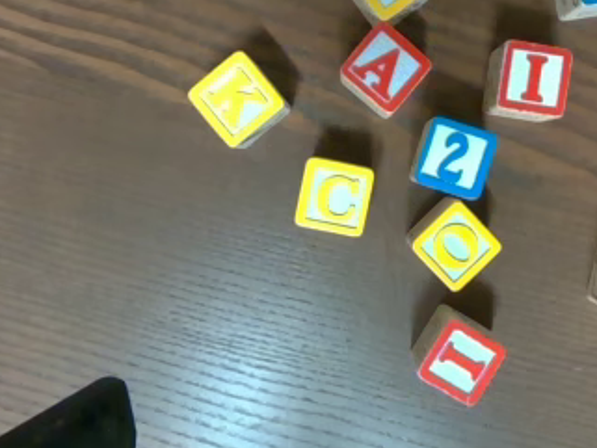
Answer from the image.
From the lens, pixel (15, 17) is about 292 millimeters away.
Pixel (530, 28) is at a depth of 272 millimeters.
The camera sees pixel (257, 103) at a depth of 257 millimeters.
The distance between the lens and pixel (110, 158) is 295 millimeters.
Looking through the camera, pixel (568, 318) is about 285 millimeters away.
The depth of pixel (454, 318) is 263 millimeters.
